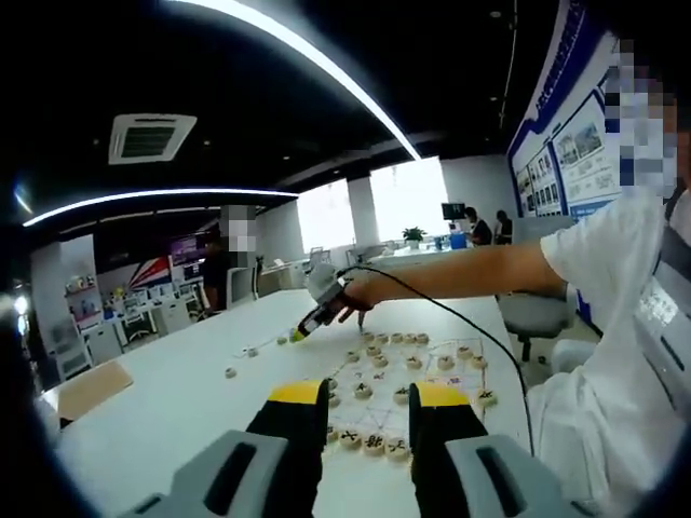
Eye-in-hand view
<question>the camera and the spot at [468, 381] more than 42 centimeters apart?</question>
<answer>No.</answer>
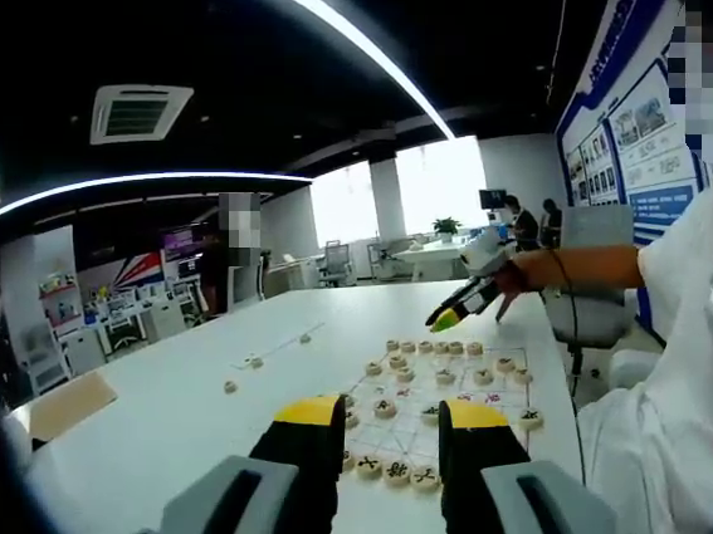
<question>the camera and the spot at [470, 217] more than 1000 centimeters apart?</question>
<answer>No.</answer>
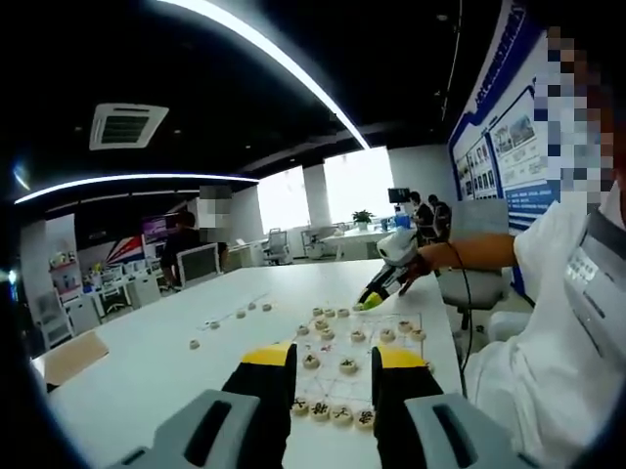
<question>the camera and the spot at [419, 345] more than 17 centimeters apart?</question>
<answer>Yes.</answer>
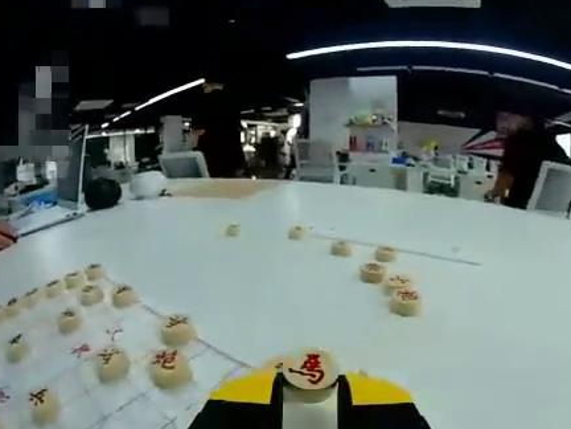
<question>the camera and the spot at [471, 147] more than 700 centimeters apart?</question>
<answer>No.</answer>
